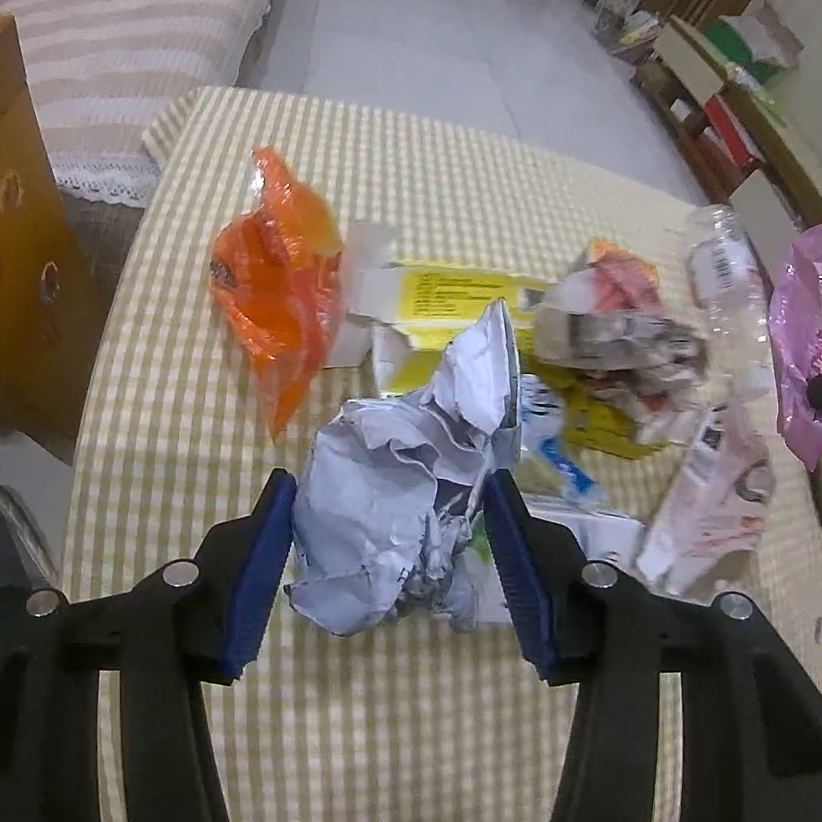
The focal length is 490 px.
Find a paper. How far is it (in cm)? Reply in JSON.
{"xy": [392, 478], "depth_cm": 11.0}
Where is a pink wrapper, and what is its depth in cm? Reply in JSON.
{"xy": [803, 354], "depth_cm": 19.4}
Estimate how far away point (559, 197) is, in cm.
36.0
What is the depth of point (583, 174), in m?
0.39
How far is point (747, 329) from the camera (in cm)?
31.1
